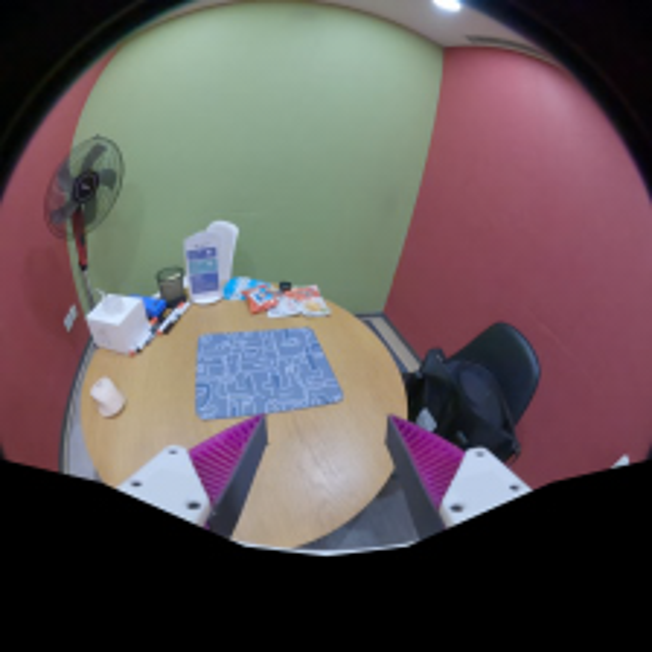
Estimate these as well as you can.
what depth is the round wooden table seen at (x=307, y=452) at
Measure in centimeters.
approx. 40.3 cm
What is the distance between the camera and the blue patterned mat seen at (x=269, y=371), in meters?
approx. 0.538 m
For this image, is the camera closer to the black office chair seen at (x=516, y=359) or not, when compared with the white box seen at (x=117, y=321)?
no
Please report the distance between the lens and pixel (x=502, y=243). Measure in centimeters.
approx. 103.7 cm
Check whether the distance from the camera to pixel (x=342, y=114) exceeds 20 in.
yes
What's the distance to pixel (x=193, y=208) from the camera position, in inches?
approx. 45.6 in
